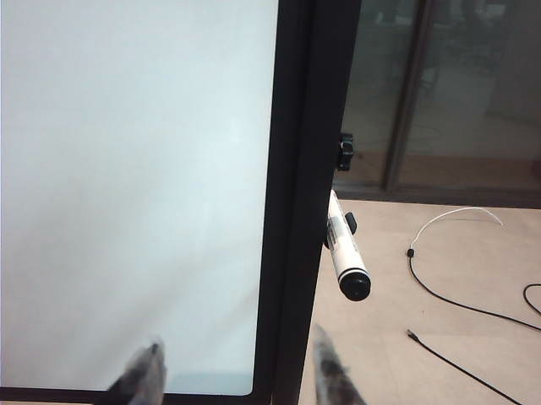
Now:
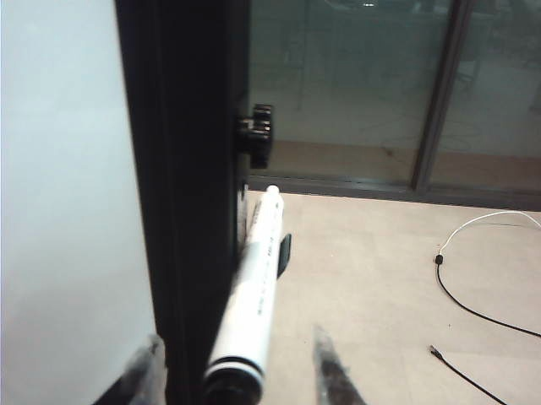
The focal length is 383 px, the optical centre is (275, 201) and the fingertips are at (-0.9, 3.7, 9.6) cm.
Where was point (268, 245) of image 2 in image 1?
[342, 218]
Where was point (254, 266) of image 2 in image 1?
[342, 228]
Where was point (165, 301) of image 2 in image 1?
[273, 257]
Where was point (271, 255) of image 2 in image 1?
[346, 223]
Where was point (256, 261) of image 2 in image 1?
[342, 226]
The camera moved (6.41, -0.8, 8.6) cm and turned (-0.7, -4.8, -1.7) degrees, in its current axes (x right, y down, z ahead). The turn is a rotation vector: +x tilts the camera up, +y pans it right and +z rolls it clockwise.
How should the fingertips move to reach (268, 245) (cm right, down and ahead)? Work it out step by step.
Same point in image 1: (342, 218)
Lens distortion: small
With the camera's turn undone = (342, 218) rotated by (0.7, 4.8, 1.7) degrees = (375, 216)
Parallax in x = 375 - 268 = 107 px
Pixels from centre = 375 - 275 = 100 px
Depth = (focal length · move right - pixels from centre · move ahead) / parallax = (383 · 6.41 - 100 · 8.6) / 107 = (2455.03 - 860) / 107 = 1595.03 / 107 = 14.9 cm
Right of the camera = (x - centre x) · depth / focal length = (268 - 275) · 14.9 / 383 = -0.3 cm
Down from the camera = (y - centre y) · depth / focal length = (245 - 201) · 14.9 / 383 = 1.7 cm
Offset = (right, down, depth) - fingertips = (-0.3, 1.7, 14.9) - (-0.9, 3.7, 9.6) = (0.6, -2.0, 5.3) cm
Between the fingers? no
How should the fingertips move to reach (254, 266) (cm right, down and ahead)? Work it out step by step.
Same point in image 1: (342, 228)
Lens distortion: small
With the camera's turn undone = (342, 228) rotated by (0.7, 4.8, 1.7) degrees = (375, 226)
Parallax in x = 375 - 254 = 121 px
Pixels from centre = 375 - 275 = 100 px
Depth = (focal length · move right - pixels from centre · move ahead) / parallax = (383 · 6.41 - 100 · 8.6) / 121 = (2455.03 - 860) / 121 = 1595.03 / 121 = 13.2 cm
Right of the camera = (x - centre x) · depth / focal length = (254 - 275) · 13.2 / 383 = -0.7 cm
Down from the camera = (y - centre y) · depth / focal length = (266 - 201) · 13.2 / 383 = 2.2 cm
Offset = (right, down, depth) - fingertips = (-0.7, 2.2, 13.2) - (-0.9, 3.7, 9.6) = (0.2, -1.5, 3.6) cm
Between the fingers? no
